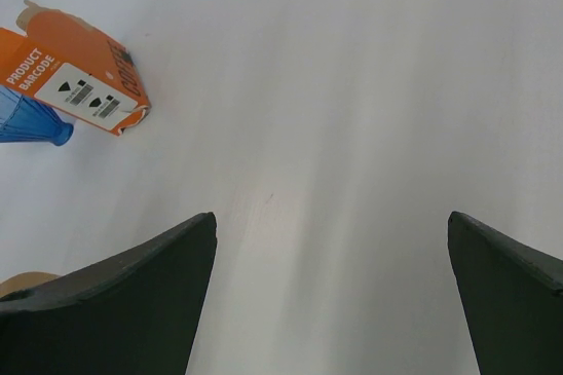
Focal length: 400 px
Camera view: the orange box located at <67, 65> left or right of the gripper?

Left for the orange box located at <67, 65>.

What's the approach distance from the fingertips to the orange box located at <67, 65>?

Roughly 23.1 cm.

